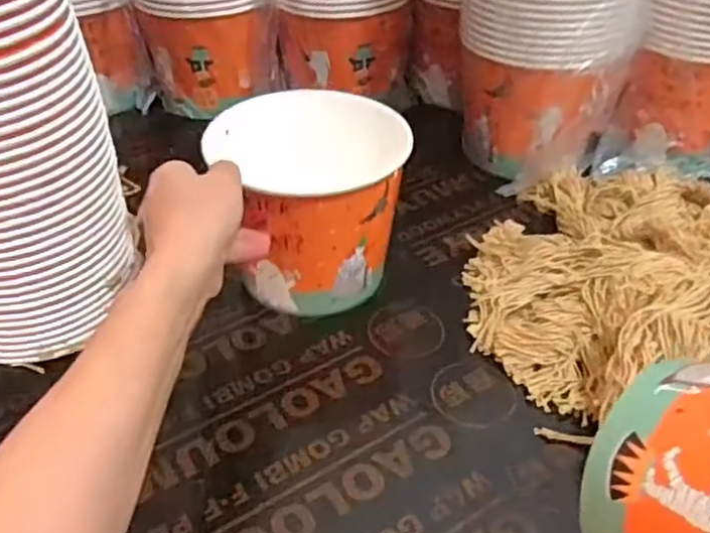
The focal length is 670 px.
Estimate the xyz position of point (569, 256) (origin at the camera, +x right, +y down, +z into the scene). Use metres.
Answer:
(0.180, -0.008, 0.573)

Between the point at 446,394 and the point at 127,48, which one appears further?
the point at 127,48

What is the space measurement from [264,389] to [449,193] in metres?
0.322

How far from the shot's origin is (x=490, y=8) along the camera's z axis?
0.619m

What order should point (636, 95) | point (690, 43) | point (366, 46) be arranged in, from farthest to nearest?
point (366, 46) > point (636, 95) > point (690, 43)

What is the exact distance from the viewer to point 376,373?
1.723 ft

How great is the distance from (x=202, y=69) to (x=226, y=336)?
0.394 m

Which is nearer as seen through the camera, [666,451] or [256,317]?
[666,451]

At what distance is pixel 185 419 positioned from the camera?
19.64 inches

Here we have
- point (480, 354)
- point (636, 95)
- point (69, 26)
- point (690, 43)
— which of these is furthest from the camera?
point (636, 95)

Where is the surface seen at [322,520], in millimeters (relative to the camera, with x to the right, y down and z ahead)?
(-21, 164, 429)

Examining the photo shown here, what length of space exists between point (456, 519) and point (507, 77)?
417 millimetres

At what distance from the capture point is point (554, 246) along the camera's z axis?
0.593m

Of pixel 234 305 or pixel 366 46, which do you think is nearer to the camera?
pixel 234 305

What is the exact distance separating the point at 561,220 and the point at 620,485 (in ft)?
1.241

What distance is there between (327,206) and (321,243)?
0.125 feet

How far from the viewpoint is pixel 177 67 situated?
0.818 metres

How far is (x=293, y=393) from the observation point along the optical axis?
513mm

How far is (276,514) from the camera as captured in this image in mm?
431

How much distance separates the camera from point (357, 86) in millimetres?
811

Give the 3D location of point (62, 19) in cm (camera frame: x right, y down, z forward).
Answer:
(-20.3, -17.1, 46.8)

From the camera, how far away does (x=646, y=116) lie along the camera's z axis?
72.3 cm

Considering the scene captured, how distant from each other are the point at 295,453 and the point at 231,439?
0.160 feet
